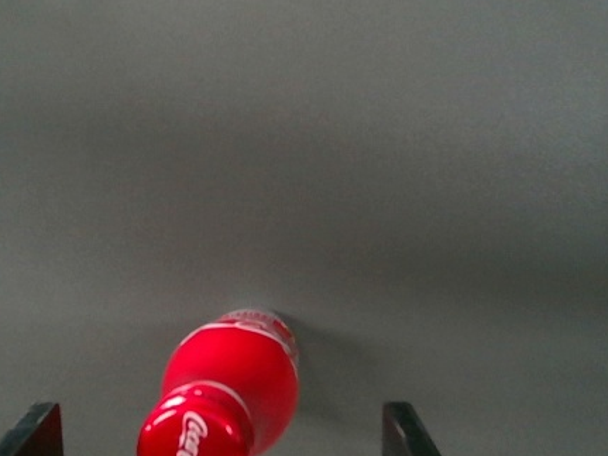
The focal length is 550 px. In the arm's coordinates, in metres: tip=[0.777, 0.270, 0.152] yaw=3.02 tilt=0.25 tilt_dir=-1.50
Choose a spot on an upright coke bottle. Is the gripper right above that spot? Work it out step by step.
Upright coke bottle: at (217, 420)
Going straight down, the gripper lands at: (216, 412)
Error right in the image: about 0.002 m
Error up in the image: about 0.001 m
Image right, in the arm's axes = (cos(yaw), sin(yaw)) = (cos(3.02), sin(3.02)) = (-0.993, 0.121)
Image up, in the arm's axes = (-sin(yaw), cos(yaw)) = (-0.121, -0.993)
Move = error right * image right + error up * image up = 0.002 * (-0.993, 0.121) + 0.001 * (-0.121, -0.993) = (-0.002, -0.001) m
New position = tip + move = (0.777, 0.270) + (-0.002, -0.001) = (0.775, 0.269) m
Length of the move = sqrt((-0.002)^2 + (-0.001)^2) = 0.002 m
Lined up (within 0.02 m)? 0.002 < 0.02, so yes
